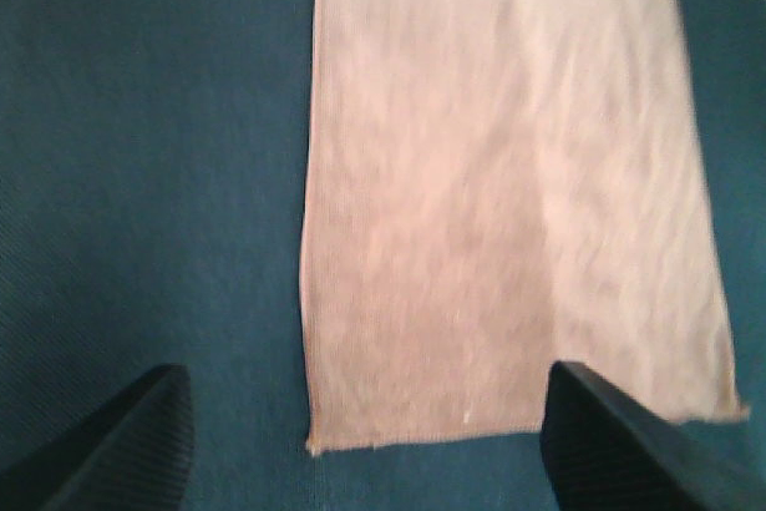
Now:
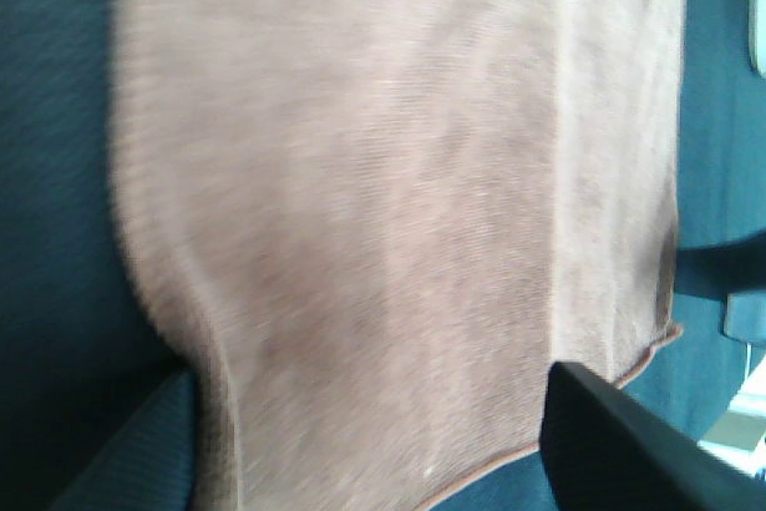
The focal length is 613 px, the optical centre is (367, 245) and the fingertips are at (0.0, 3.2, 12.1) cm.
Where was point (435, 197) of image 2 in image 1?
[460, 266]
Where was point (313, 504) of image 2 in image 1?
[387, 397]
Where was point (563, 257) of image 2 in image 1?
[568, 312]
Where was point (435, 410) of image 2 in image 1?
[469, 383]
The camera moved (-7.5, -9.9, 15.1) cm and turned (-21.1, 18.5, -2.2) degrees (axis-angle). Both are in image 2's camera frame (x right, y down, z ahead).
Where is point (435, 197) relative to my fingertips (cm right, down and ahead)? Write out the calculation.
Match in image 1: (460, 266)
Lens distortion: small
Corrected for the turn = (460, 266) rotated by (21.1, -18.5, 2.2) degrees = (261, 30)
Disparity in x = 261 − 435 = -174 px
Pixels from centre = 261 − 367 = -106 px
Depth = (focal length × move right − pixels from centre × move ahead) ÷ disparity = (613 × (-7.5) − (-106) × 15.1) ÷ (-174) = (-4597.5 − (-1600.6)) ÷ (-174) = -2996.9 ÷ (-174) = 17.2 cm
Right of the camera = (x − centre x) × depth ÷ focal length = (435 − 367) × 17.2 ÷ 613 = 1.9 cm
Down from the camera = (y − centre y) × depth ÷ focal length = (197 − 245) × 17.2 ÷ 613 = -1.3 cm
Offset = (right, down, depth) − fingertips = (1.9, -1.3, 17.2) − (0.0, 3.2, 12.1) = (1.9, -4.5, 5.1) cm
Between the fingers? no
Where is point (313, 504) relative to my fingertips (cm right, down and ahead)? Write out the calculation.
Match in image 1: (387, 397)
Lens distortion: small
Corrected for the turn = (387, 397) rotated by (21.1, -18.5, 2.2) degrees = (182, 164)
Disparity in y = 164 − 504 = -340 px
Pixels from centre = 164 − 245 = -81 px
Depth = (focal length × move down − pixels from centre × move ahead) ÷ disparity = (613 × (-9.9) − (-81) × 15.1) ÷ (-340) = (-6068.7 − (-1223.1)) ÷ (-340) = -4845.6 ÷ (-340) = 14.3 cm
Right of the camera = (x − centre x) × depth ÷ focal length = (313 − 367) × 14.3 ÷ 613 = -1.3 cm
Down from the camera = (y − centre y) × depth ÷ focal length = (504 − 245) × 14.3 ÷ 613 = 6.0 cm
Offset = (right, down, depth) − fingertips = (-1.3, 6.0, 14.3) − (0.0, 3.2, 12.1) = (-1.3, 2.8, 2.2) cm
Between the fingers? no
